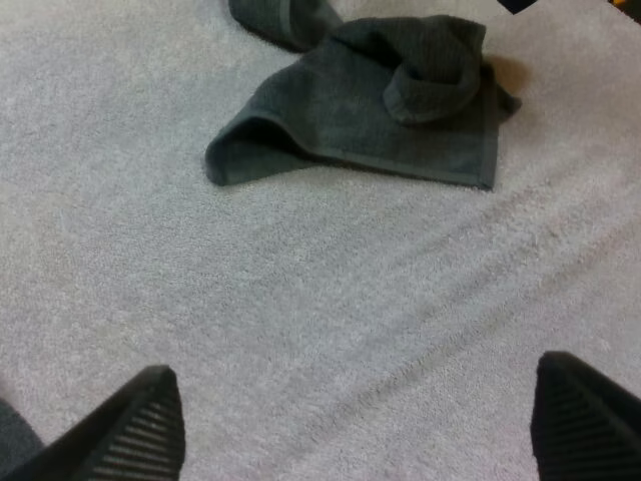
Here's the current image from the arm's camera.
Can you tell how far the crumpled towel at (x=371, y=110) is from the camera? (Unit: inches) Reply in plain English.

The depth of the crumpled towel at (x=371, y=110) is 19.6 inches.

The surface at (x=87, y=234) is less than 35 inches from camera, true? Answer yes or no.

yes

How far back from the lens is the surface at (x=592, y=410)? (Unit: inches) Reply in plain English.

The estimated depth of the surface at (x=592, y=410) from the camera is 3.4 inches.

40 inches — is the surface at (x=310, y=332) closer than that to the camera? Answer yes or no.

yes

